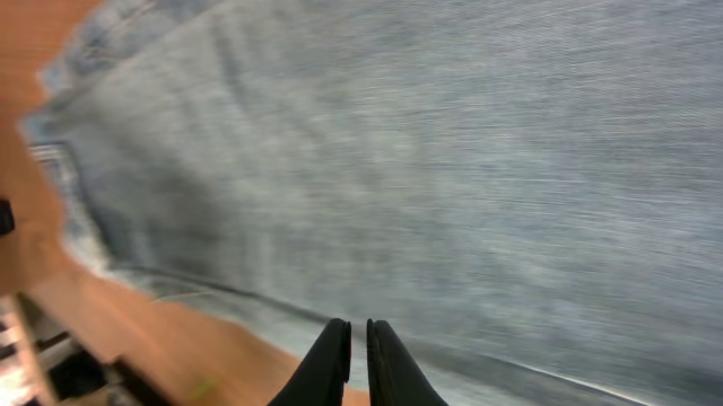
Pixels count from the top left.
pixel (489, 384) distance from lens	18.2 cm.
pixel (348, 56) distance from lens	17.2 cm.
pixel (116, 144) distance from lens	31.4 cm.
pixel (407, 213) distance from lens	17.9 cm.
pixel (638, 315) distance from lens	13.7 cm.
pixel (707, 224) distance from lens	11.8 cm.
